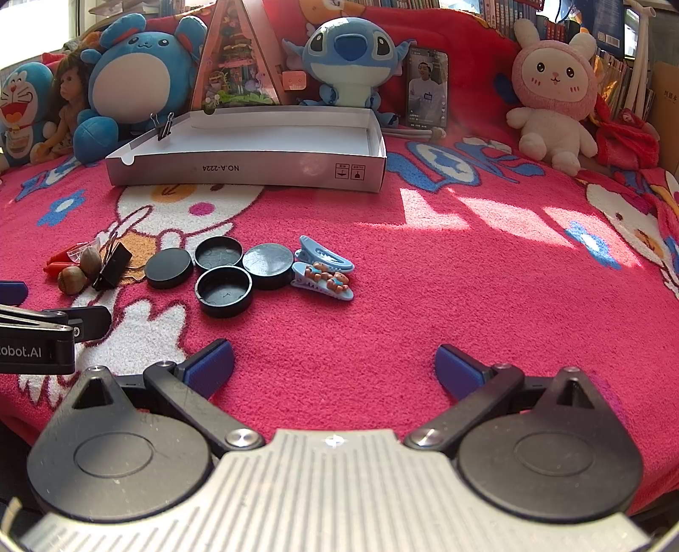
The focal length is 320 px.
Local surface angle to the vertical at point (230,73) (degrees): 9
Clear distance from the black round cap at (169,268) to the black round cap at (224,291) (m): 0.012
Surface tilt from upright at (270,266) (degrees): 89
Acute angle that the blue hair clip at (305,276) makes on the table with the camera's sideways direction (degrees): 27
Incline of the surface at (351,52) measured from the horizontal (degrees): 86
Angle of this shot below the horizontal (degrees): 42
